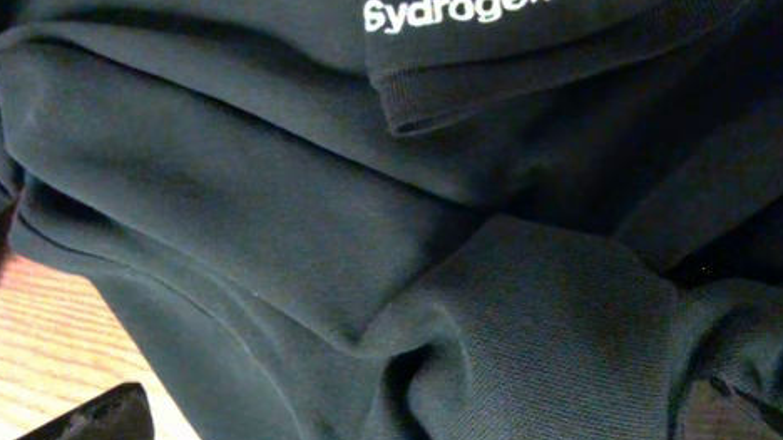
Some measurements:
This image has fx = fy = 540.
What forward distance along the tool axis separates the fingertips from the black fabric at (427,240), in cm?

roughly 7.2 cm

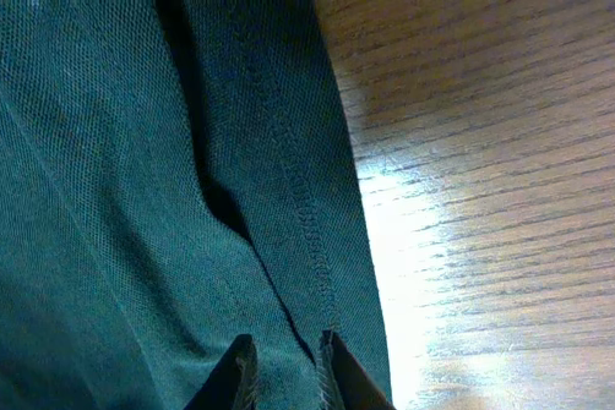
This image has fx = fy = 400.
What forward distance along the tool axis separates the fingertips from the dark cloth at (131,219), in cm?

roughly 4.0 cm

